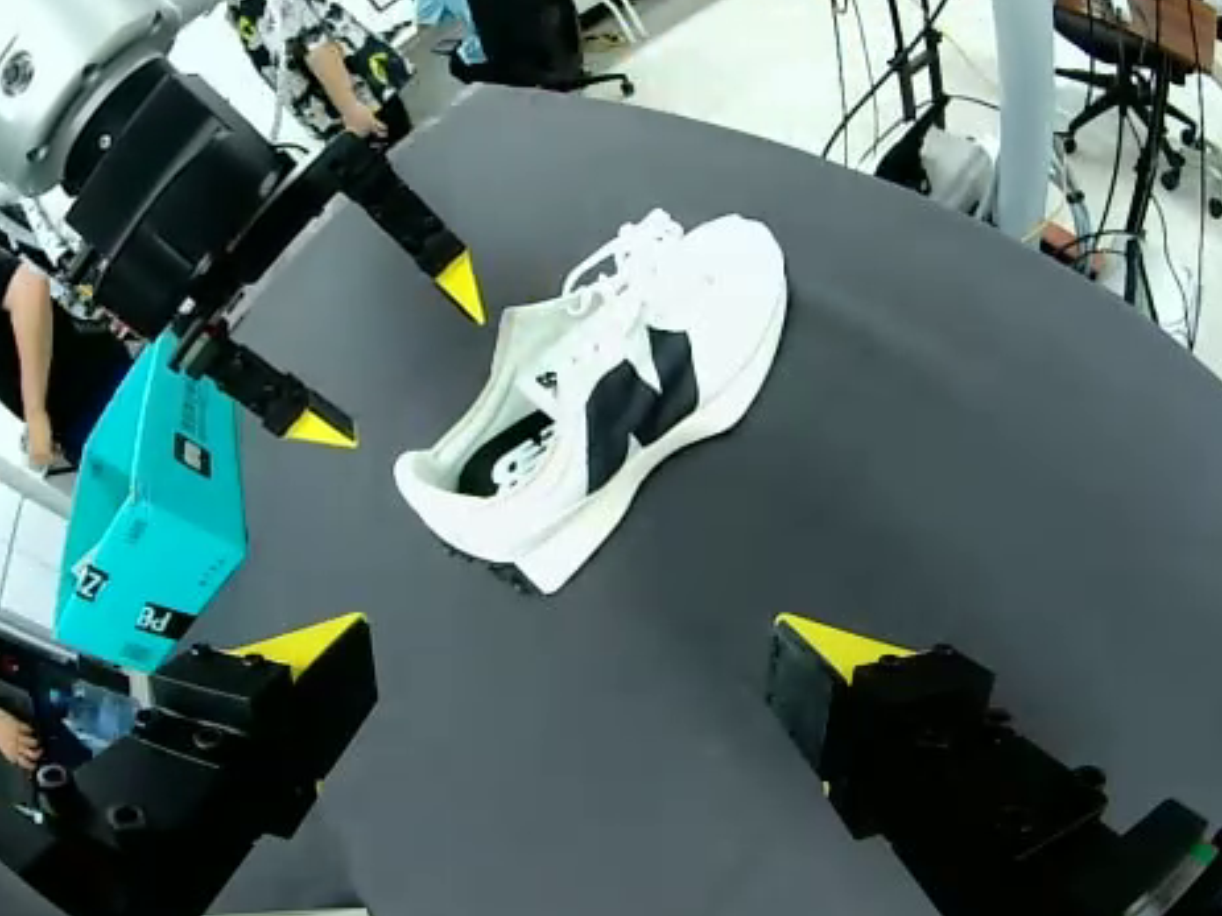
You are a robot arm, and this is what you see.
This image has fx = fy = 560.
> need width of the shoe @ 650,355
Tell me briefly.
12.1 centimeters wide.
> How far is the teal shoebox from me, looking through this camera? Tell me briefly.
45.1 centimeters or so.
